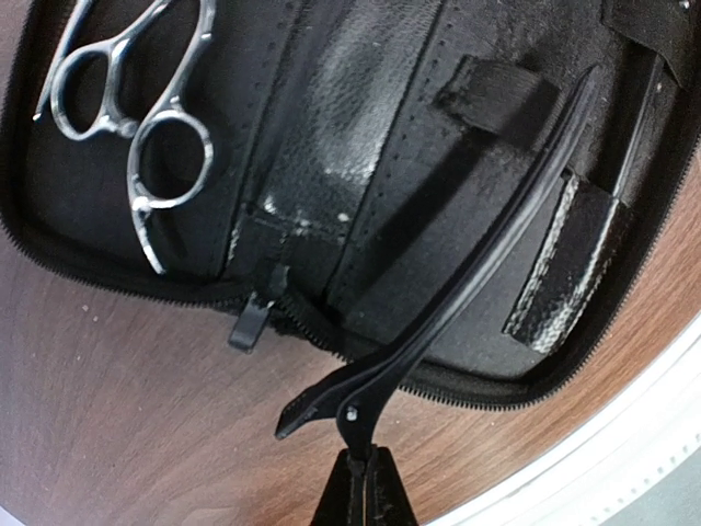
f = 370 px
The range from the camera to the open case at [329, 143] is 90 mm.
Between the table at [131, 416] and the black clip at [482, 263], the distance is 156 mm.
Ranking the black clip at [482, 263] and the table at [131, 416] by depth, the farther comes out as the table.
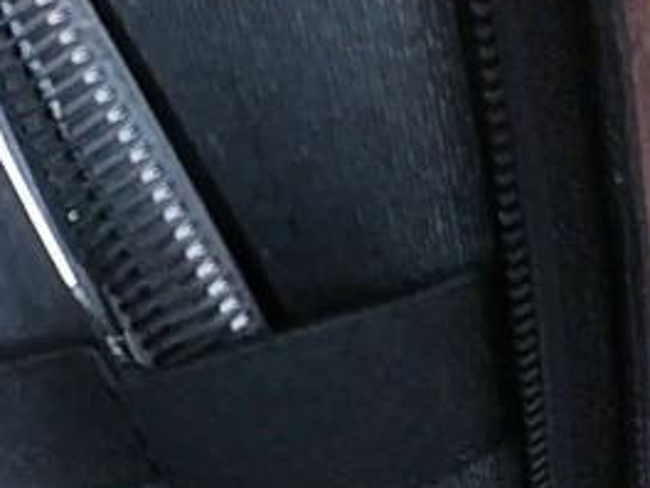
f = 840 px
The range from the camera to the elastic strap at [254, 427] is 97 mm.
Between the spot at [562, 3] and the elastic strap at [254, 427], the distance is 61 mm.
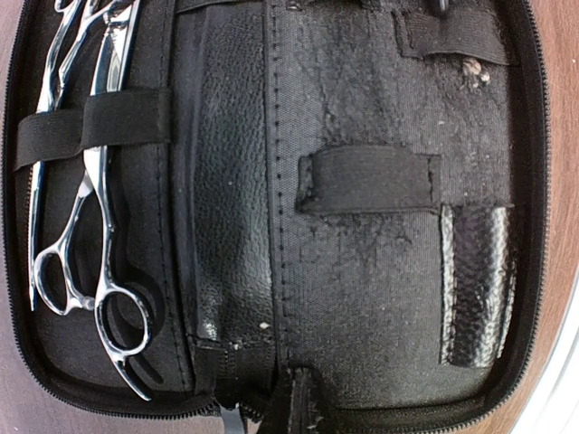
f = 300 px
The range from the camera to the spot at [519, 73] is 75 mm.
Between the spot at [485, 373] and the black case at [362, 289], the distance is 61 mm.
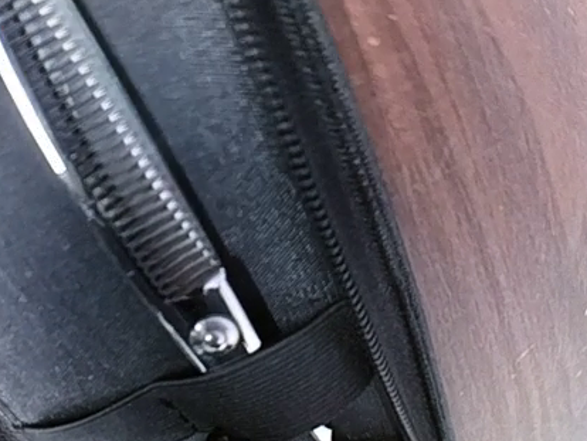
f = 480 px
The range from the camera to the elastic strap at [244, 389] is 89 mm.
Between the elastic strap at [244, 389] and the spot at [133, 80], the distance is 60 mm.
